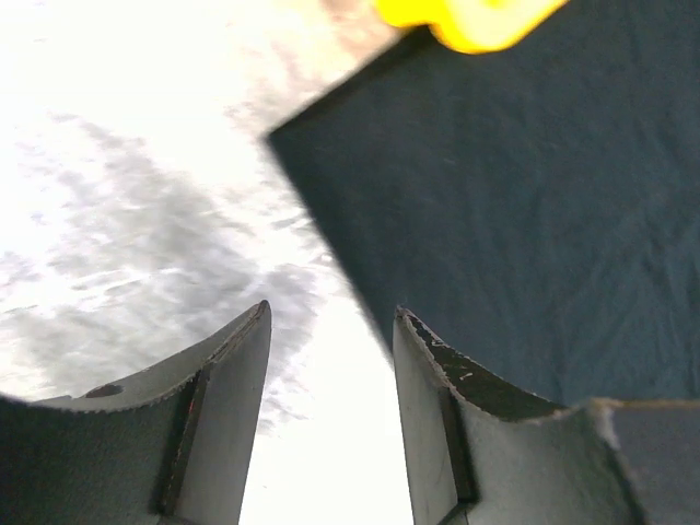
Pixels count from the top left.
The point at (358, 312) is more remote from the camera than the yellow tray at (470, 16) by 92 millimeters.
Measured from the camera, the point at (626, 121) is 287 millimeters away.
From the lens, the point at (288, 298) is about 203 millimeters away.
